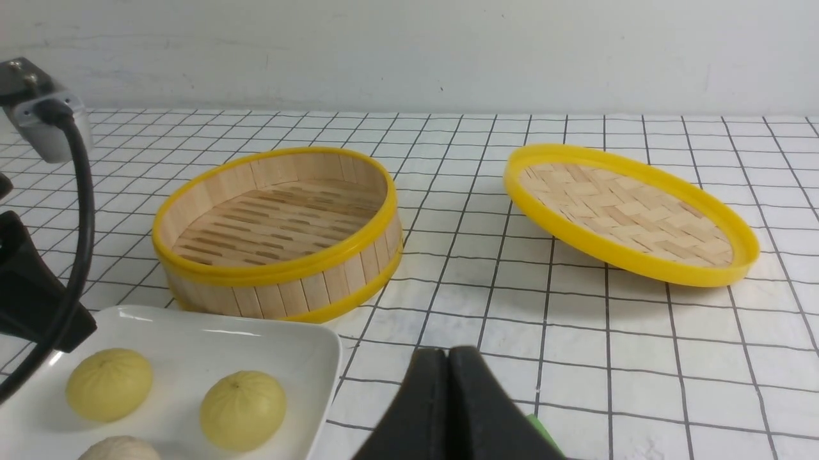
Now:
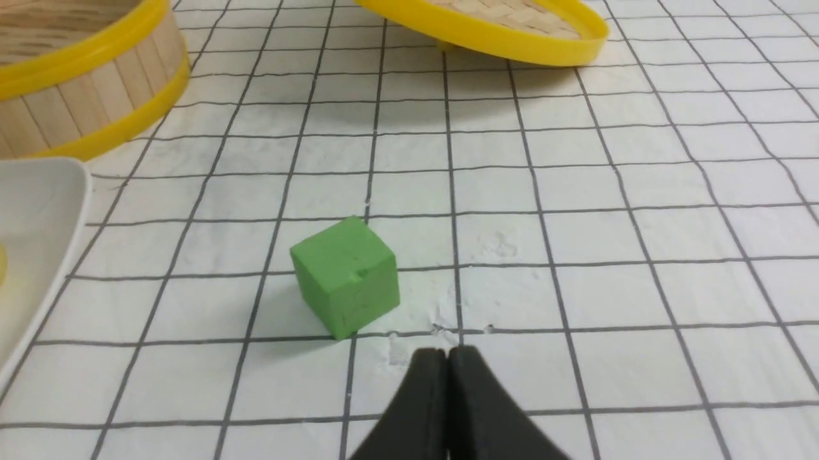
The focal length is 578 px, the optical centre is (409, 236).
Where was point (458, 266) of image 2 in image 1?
out of view
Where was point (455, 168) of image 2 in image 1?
[613, 368]
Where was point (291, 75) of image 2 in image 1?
[478, 258]
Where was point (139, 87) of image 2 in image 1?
[371, 269]
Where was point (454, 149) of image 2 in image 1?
[612, 348]
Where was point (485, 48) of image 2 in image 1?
[646, 273]
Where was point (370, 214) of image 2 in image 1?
[539, 401]
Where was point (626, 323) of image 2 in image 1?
out of view
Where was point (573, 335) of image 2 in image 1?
out of view
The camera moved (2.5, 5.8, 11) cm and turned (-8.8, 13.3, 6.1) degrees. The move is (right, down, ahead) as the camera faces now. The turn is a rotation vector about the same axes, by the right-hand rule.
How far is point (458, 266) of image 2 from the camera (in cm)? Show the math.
Same point in image 1: out of view, so can't triangulate
Estimated depth: about 28.8 cm
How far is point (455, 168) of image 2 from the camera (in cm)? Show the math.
Same point in image 1: (613, 368)
Lens distortion: small
With the camera's turn undone = (613, 368) rotated by (8.8, -13.3, -6.1) degrees = (476, 259)
Parallax in y = 259 - 168 = 91 px
Pixels from centre = 259 - 236 = 23 px
Depth = (focal length * move down - pixels from centre * move ahead) / parallax = (578 * 5.8 - 23 * 11) / 91 = (3352.4 - 253) / 91 = 3099.4 / 91 = 34.1 cm
